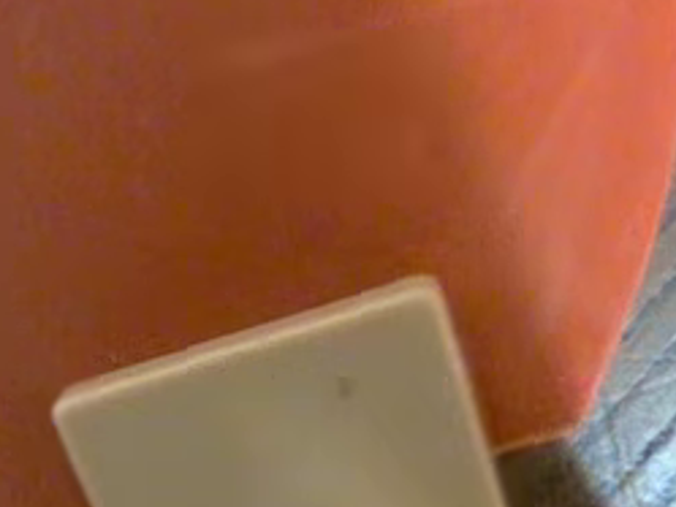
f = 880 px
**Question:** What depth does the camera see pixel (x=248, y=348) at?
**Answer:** Around 69 millimeters.

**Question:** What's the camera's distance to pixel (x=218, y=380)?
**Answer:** Pixel (x=218, y=380) sits about 69 millimeters away.

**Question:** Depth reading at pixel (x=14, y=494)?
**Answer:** Somewhere near 90 millimeters.

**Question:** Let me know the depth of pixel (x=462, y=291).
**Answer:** The depth is 85 millimeters.

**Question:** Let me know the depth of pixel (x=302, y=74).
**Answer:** It's 81 millimeters away.

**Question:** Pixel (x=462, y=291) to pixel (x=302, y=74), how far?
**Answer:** It's about 25 millimeters.

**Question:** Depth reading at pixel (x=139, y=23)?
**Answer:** Close to 80 millimeters.

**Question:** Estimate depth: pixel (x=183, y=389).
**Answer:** I'd estimate 69 millimeters.

